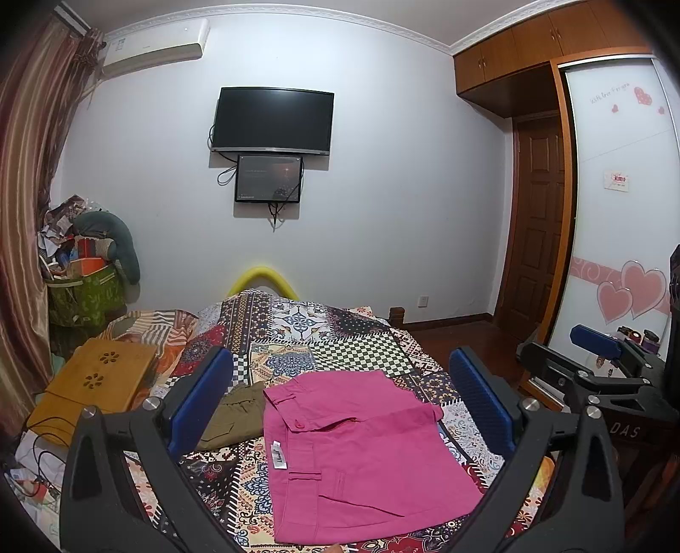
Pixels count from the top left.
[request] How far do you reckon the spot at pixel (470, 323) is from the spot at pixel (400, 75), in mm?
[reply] 2254 mm
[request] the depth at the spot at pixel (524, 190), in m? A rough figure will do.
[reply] 1.82 m
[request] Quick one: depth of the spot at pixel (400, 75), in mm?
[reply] 1522 mm
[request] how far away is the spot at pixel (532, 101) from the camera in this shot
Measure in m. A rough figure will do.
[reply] 1.34 m
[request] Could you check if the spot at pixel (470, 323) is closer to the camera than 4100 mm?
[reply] yep
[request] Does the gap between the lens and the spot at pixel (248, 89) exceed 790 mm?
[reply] yep
